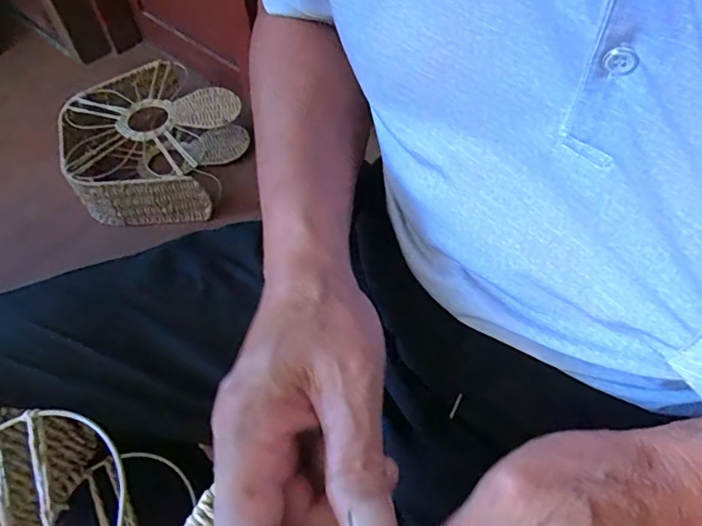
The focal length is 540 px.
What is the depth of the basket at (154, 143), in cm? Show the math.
Edge pixels: (58, 142), (251, 142)
Real size ~ 38.1 cm
Apparent size = 251 - 58 = 193 px
Depth = focal length * real size / apparent size = 540 * 38.1 / 193 = 106.6 cm
